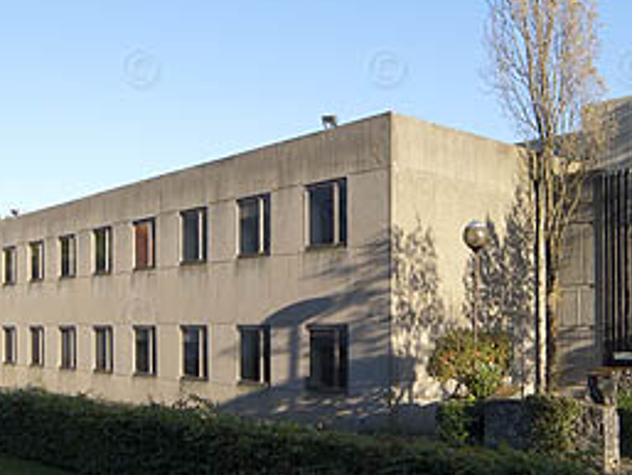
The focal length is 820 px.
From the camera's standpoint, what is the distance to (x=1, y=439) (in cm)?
1721

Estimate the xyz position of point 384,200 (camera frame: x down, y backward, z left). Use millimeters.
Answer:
(-835, -19521, -1660)

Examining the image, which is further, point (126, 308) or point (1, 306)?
point (1, 306)

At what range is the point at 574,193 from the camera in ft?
74.1

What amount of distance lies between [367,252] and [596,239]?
7.35 m

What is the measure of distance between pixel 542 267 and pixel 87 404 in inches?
520

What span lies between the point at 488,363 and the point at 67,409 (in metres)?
9.80

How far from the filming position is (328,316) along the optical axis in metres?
20.5

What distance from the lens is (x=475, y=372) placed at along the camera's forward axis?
1866 cm

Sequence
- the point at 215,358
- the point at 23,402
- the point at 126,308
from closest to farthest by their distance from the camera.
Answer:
1. the point at 23,402
2. the point at 215,358
3. the point at 126,308

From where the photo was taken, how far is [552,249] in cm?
2226

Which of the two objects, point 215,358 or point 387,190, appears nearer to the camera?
point 387,190

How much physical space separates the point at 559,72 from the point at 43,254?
23048mm

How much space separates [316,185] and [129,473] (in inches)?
417

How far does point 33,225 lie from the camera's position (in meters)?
36.4

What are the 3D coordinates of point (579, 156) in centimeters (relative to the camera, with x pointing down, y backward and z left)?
(-217, -2198, -712)

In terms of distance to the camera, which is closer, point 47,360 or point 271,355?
point 271,355

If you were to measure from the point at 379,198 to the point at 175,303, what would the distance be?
365 inches

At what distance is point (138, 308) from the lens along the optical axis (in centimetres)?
2803

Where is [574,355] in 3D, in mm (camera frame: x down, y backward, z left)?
(3347, -22561, -7379)

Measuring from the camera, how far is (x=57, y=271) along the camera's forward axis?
3397 centimetres

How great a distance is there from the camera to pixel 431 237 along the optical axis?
2017cm

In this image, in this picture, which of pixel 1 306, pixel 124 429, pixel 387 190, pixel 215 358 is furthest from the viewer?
pixel 1 306
